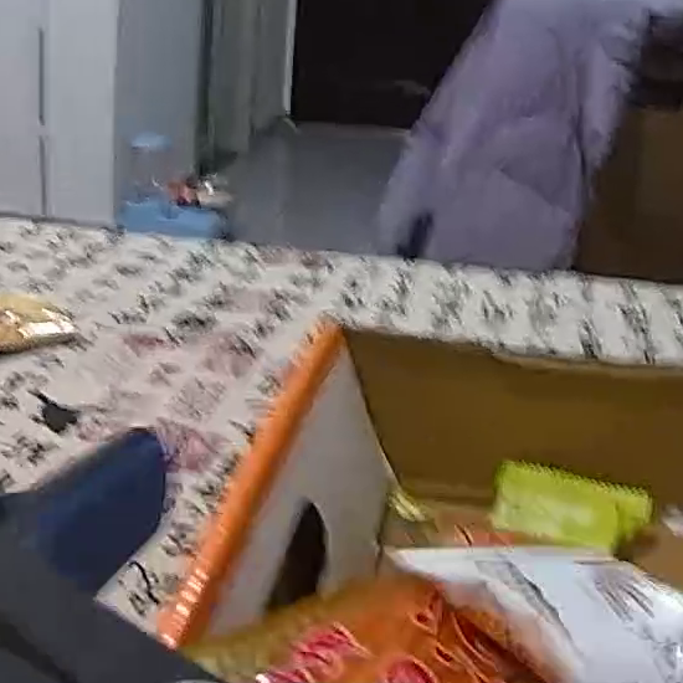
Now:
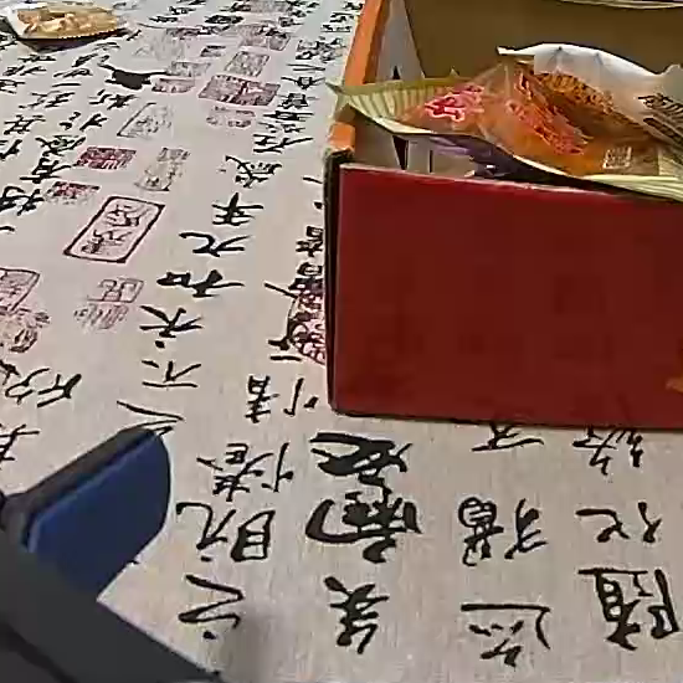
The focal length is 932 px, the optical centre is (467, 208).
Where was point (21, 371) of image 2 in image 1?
out of view
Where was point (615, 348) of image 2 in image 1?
out of view
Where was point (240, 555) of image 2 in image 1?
out of view
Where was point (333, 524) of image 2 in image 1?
out of view
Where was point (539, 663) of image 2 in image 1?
out of view
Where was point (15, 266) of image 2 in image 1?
out of view
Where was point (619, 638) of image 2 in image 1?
out of view
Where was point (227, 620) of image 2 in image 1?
out of view
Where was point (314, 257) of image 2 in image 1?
out of view
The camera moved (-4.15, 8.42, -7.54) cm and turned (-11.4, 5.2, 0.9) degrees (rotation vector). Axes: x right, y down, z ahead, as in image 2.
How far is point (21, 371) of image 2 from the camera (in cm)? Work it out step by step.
Same point in image 1: out of view, so can't triangulate
Depth ≈ 22.7 cm
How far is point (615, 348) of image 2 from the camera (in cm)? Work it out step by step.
Same point in image 1: out of view, so can't triangulate
Depth ≈ 22.3 cm
